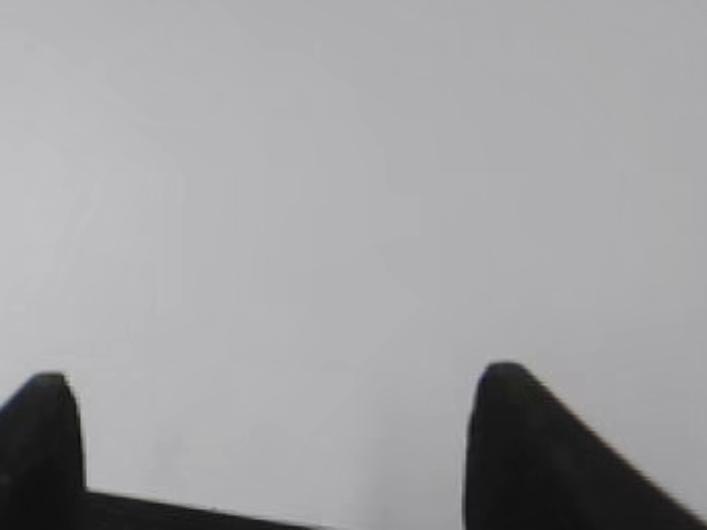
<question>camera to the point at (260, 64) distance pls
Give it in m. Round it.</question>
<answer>Approximately 0.34 m.</answer>
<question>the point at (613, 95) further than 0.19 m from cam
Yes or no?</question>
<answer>Yes.</answer>
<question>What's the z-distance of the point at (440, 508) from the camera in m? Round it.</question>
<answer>Approximately 0.31 m.</answer>
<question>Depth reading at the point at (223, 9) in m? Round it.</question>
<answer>Approximately 0.35 m.</answer>
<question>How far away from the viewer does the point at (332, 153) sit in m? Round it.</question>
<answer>Approximately 0.34 m.</answer>
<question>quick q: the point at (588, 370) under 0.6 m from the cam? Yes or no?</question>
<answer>Yes.</answer>
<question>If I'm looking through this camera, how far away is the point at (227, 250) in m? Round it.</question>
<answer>Approximately 0.32 m.</answer>
